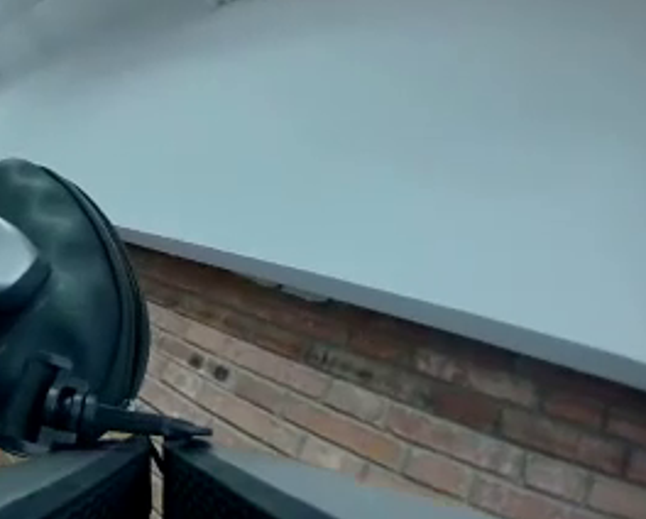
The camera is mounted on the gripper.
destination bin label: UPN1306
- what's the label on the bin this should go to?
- the destination bin label is UPN1306.
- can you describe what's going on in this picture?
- the view is tilted, with a big smooth pale surface filling most of the upper part and a brick wall below its edge. at the lower left there's a dark rounded object with a shiny pale bit, and some dark angular parts run along the bottom. nothing seems to be held.
- Let me know the depth of the point located at <52, 294>. Tell me briefly.
- Close to 3.5 inches.
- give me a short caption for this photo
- a tilted view of a pale flat surface above a brick wall, with dark gripper-like parts in the corner.
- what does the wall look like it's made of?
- reddish-brown bricks
